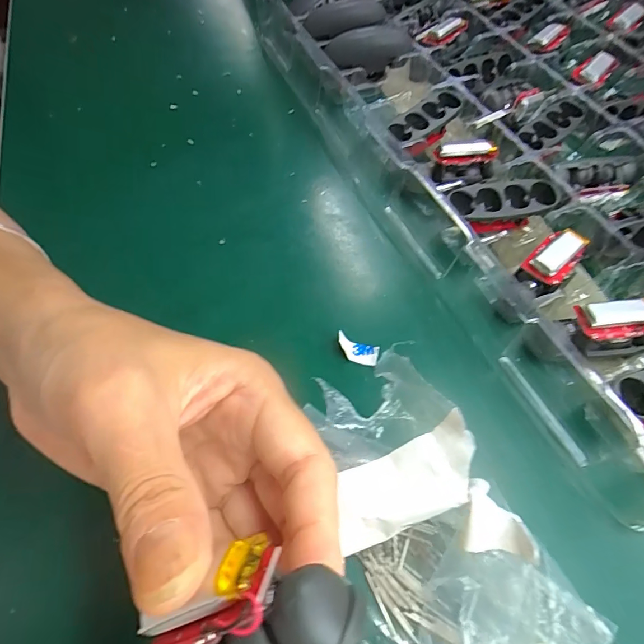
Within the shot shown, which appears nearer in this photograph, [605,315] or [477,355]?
[605,315]

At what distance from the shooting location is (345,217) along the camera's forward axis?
0.280 m

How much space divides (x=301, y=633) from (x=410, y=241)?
0.224 m

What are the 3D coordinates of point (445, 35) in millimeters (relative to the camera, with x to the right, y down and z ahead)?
(96, -223, 337)

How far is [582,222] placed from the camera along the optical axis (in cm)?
23.8

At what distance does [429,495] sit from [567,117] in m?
0.266

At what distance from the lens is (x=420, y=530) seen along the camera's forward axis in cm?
18.6

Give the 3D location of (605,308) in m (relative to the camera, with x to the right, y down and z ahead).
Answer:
(0.135, -0.006, 0.206)

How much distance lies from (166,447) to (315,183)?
22.3cm

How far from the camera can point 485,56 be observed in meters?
0.320

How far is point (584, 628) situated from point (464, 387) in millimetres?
116

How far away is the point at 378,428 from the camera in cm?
17.7

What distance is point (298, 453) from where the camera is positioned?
132mm

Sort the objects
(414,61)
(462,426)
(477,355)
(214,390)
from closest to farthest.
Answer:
(214,390)
(462,426)
(477,355)
(414,61)

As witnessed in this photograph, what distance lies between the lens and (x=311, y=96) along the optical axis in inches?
12.87

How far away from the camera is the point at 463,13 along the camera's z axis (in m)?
0.357

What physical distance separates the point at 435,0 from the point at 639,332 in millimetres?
326

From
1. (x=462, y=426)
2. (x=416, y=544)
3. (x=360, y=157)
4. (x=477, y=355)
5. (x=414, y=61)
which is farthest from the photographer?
(x=414, y=61)

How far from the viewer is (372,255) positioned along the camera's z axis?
269 mm

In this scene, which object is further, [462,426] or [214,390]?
[462,426]

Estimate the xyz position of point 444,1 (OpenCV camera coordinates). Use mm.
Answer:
(104, -273, 370)
